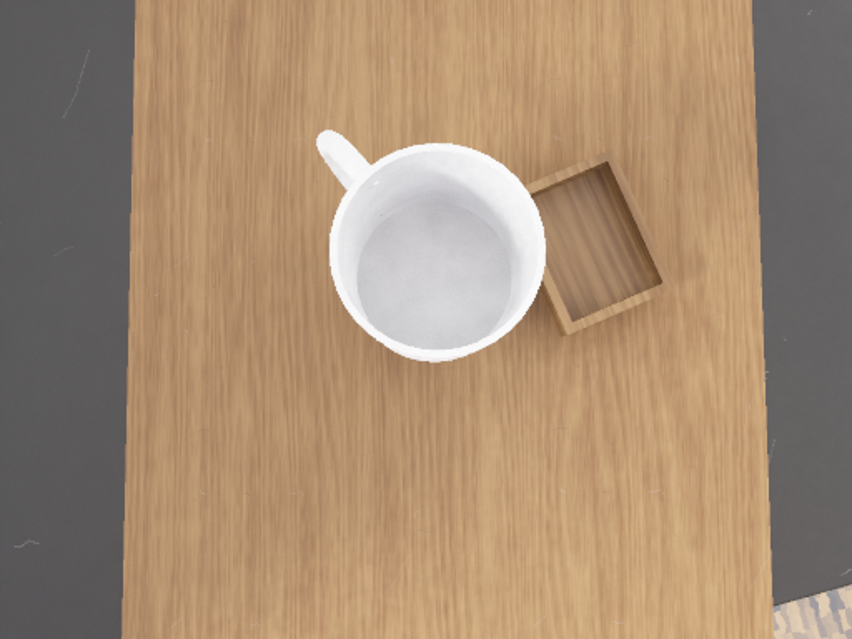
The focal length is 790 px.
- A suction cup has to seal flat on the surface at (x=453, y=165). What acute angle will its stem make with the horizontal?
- 0°
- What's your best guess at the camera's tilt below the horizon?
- 86°
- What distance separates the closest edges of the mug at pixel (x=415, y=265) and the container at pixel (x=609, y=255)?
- 5mm
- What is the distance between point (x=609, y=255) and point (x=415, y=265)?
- 104mm
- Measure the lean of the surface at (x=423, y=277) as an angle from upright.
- 90°
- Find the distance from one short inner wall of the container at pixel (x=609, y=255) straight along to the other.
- 69mm
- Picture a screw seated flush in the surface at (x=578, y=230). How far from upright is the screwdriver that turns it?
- 0°
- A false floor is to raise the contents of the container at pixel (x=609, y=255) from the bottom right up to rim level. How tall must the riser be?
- 16mm
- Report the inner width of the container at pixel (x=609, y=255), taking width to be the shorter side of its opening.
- 51mm
